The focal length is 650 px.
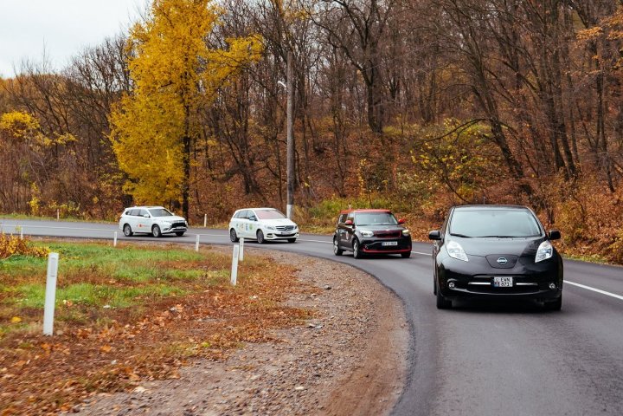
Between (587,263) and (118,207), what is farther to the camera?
(118,207)

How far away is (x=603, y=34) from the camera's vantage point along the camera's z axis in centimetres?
2150

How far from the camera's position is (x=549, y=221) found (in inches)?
998

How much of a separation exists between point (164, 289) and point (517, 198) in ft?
68.7

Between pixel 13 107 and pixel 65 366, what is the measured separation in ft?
183

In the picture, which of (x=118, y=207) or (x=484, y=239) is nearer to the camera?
(x=484, y=239)

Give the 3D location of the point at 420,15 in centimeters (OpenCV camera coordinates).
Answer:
(504, -893, 3033)

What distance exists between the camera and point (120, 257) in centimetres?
1866

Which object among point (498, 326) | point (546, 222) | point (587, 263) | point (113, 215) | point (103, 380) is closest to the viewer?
point (103, 380)

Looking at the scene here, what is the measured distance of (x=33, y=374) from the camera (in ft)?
21.1

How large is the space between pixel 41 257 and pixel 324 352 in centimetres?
1190

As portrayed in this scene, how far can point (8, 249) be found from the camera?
55.6 ft

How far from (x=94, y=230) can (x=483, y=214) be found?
30484mm

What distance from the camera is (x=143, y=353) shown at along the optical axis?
7.45 meters

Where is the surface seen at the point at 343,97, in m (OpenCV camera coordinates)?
(2.24, -7.63, 45.19)

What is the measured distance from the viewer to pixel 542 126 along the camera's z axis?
28297 millimetres

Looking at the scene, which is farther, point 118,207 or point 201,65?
point 118,207

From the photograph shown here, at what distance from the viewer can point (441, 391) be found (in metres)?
5.82

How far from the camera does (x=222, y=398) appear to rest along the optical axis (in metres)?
5.77

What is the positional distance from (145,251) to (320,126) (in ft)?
98.3

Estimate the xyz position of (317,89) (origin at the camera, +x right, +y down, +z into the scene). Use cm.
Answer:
(39, -814, 4503)

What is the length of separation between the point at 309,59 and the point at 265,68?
2.96 m

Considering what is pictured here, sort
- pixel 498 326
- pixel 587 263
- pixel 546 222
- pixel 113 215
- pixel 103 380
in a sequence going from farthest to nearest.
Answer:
pixel 113 215 > pixel 546 222 > pixel 587 263 > pixel 498 326 > pixel 103 380
